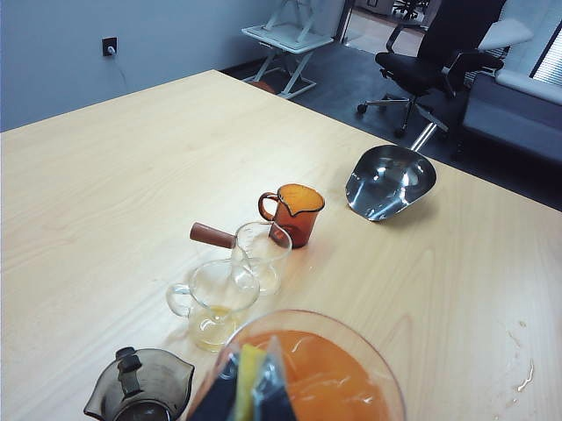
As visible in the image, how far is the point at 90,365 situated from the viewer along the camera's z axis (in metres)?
0.324

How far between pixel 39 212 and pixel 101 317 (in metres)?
0.168

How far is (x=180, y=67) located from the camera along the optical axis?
2629 mm

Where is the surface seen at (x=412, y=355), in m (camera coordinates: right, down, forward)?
(0.125, 0.146, 0.406)

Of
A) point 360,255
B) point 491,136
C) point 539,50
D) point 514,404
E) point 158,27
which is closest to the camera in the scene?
point 514,404

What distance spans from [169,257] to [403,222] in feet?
1.143

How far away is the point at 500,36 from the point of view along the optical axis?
3.663m

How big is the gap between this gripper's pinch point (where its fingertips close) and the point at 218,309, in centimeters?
31.2

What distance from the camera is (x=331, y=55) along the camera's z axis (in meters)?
4.443

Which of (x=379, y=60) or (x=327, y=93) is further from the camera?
(x=327, y=93)

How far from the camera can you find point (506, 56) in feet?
13.976

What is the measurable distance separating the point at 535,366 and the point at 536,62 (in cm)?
488.4

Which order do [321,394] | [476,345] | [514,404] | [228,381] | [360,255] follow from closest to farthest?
1. [228,381]
2. [321,394]
3. [514,404]
4. [476,345]
5. [360,255]

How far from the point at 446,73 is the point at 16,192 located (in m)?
2.822

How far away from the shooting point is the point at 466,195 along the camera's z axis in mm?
724

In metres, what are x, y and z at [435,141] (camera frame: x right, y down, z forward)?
(1.128, -0.536, 3.059)

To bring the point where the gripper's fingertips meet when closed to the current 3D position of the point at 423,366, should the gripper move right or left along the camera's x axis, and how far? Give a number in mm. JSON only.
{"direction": "right", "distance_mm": 144}

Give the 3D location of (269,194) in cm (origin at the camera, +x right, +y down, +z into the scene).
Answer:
(-2.4, -2.1, 48.8)

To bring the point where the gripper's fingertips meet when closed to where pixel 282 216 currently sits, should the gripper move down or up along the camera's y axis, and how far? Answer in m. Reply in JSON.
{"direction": "up", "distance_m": 0.032}

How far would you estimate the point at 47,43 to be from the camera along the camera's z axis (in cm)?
177.9

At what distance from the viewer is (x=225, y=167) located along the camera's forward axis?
0.612 meters

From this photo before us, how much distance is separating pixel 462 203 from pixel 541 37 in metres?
4.590

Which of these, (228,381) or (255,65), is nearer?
(228,381)

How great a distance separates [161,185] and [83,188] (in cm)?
9.2

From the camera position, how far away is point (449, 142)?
10.183ft

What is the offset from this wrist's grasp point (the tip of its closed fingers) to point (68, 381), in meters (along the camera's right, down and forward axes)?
(-0.162, 0.094, 0.215)

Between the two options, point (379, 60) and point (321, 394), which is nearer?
point (321, 394)
